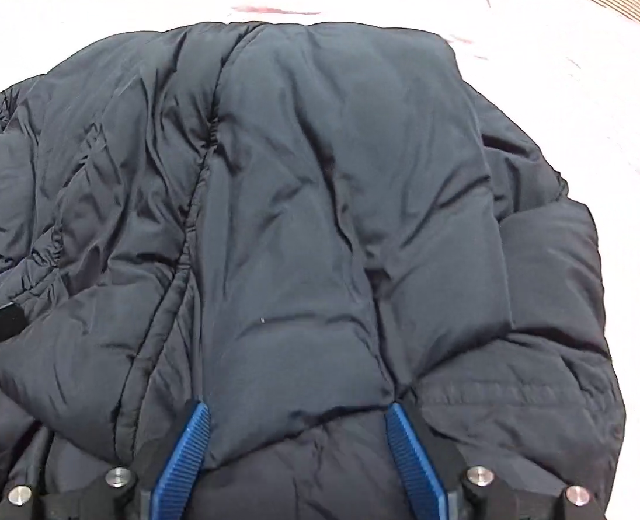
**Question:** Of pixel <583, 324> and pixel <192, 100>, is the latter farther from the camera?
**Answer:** Yes.

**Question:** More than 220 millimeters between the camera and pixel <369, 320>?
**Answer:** No.

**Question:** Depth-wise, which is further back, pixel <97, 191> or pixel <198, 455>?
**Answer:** pixel <97, 191>

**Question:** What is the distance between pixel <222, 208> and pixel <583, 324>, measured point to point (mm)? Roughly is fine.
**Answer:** 148

